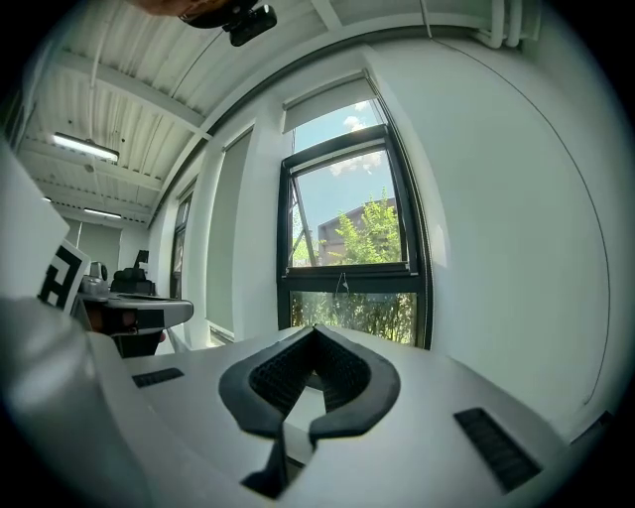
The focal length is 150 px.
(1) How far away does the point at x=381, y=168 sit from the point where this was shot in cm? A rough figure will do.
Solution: Estimated at 81 cm.
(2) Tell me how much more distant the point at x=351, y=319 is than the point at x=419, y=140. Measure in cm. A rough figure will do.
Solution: That's about 39 cm.
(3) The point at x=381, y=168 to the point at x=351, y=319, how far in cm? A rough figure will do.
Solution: That's roughly 90 cm.
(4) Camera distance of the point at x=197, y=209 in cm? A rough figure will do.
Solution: That's 122 cm.
